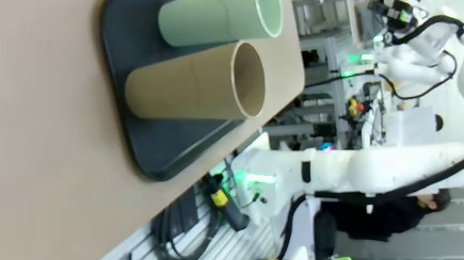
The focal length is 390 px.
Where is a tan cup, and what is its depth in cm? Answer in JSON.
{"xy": [218, 82], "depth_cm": 39.3}
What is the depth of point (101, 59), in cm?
44.9
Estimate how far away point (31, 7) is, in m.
0.361
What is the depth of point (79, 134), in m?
0.417
